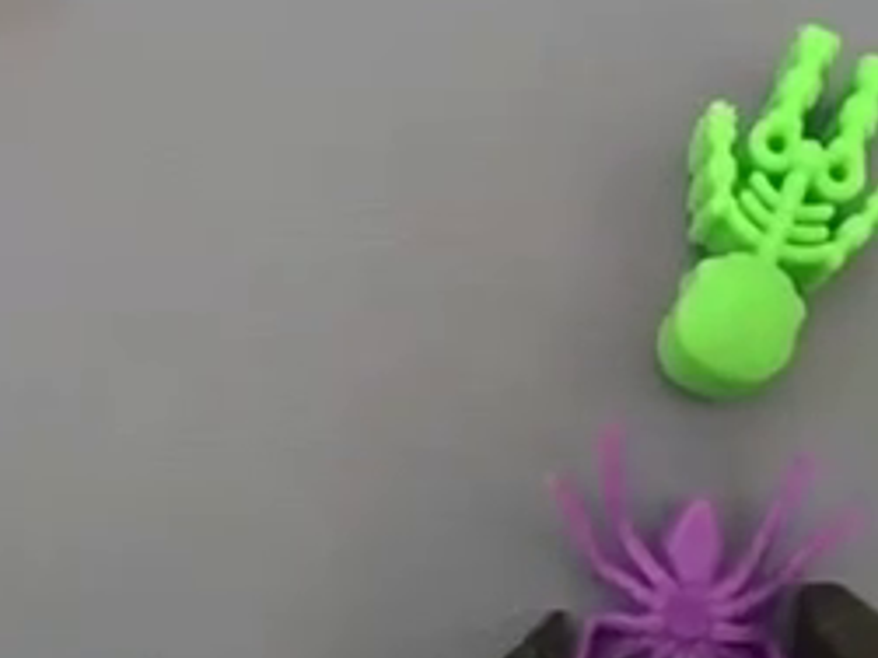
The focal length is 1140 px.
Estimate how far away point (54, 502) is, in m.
0.103
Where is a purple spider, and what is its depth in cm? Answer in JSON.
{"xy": [704, 600], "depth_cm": 10.6}
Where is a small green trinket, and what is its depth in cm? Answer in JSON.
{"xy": [788, 208], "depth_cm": 9.9}
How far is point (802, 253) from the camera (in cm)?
10.0
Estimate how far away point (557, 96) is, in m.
0.109
